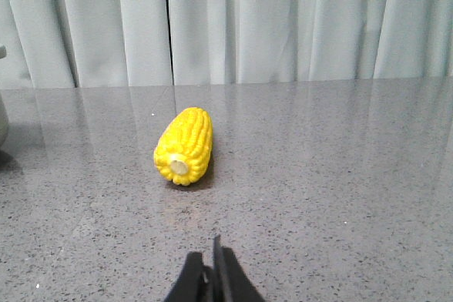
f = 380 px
Q1. How far would my fingertips travel in a straight line to get to the corn located at column 183, row 150?
(A) 4.5 in
(B) 8.9 in
(C) 2.3 in
A1. B

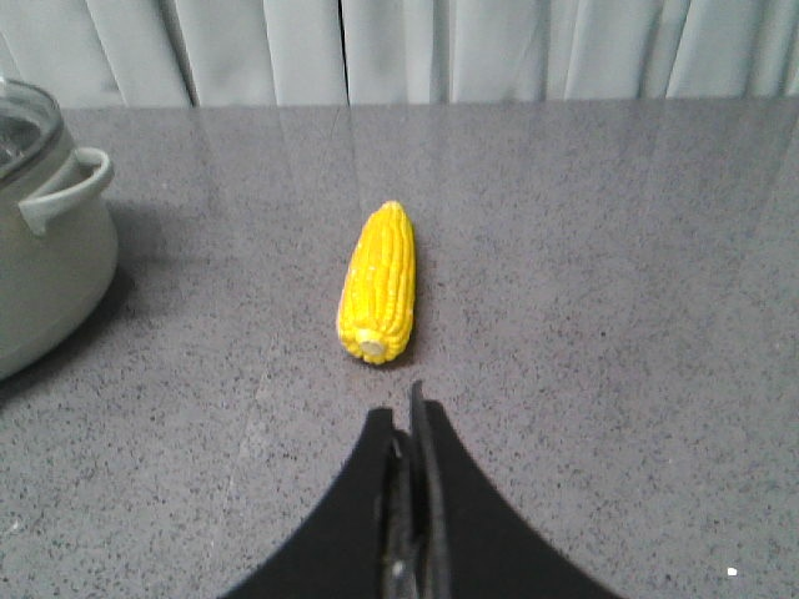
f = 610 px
Q2. How far would my fingertips travel in a straight line to get to the pot located at column 56, row 227?
(A) 9.5 in
(B) 14.3 in
(C) 6.2 in
(D) 21.7 in
A2. B

